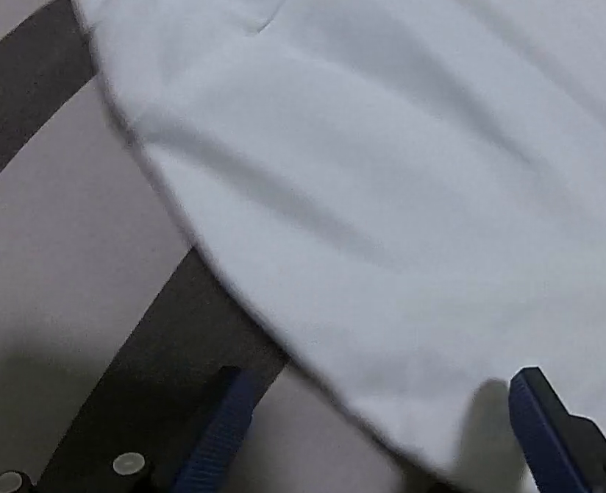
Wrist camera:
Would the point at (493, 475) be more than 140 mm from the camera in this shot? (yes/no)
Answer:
No
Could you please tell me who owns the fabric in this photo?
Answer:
I can't tell from the photo.
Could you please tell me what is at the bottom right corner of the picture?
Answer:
A dark blue and black gripper finger.
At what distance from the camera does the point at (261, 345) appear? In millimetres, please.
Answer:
102
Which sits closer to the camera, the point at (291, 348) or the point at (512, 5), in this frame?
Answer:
point at (291, 348)
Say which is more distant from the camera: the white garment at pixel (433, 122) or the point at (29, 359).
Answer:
white garment at pixel (433, 122)
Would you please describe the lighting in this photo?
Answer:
Rather dim, with soft shadows.
